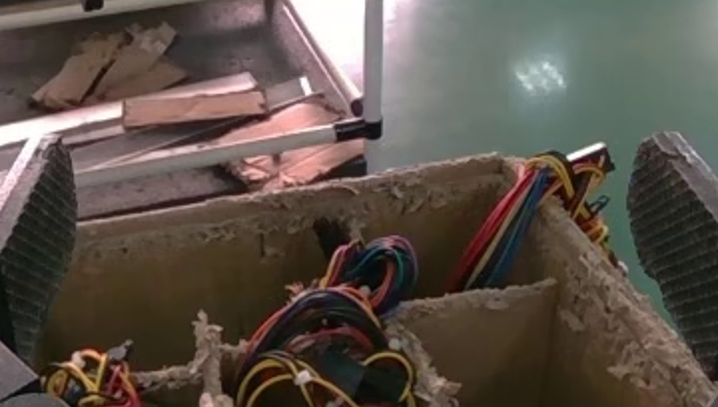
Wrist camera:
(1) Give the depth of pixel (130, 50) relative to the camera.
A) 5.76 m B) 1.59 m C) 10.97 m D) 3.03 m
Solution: B)
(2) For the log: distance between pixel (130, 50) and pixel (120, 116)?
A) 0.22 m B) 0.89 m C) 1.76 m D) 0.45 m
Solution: A)
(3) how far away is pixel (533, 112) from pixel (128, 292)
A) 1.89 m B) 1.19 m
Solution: A)
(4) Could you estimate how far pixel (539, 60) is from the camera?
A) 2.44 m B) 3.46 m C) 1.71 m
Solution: A)
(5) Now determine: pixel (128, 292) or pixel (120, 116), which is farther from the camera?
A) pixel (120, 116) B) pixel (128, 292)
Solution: A)
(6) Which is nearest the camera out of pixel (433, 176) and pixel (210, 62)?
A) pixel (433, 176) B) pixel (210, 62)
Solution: A)
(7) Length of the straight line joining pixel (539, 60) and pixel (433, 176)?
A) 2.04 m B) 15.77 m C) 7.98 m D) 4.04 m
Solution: A)
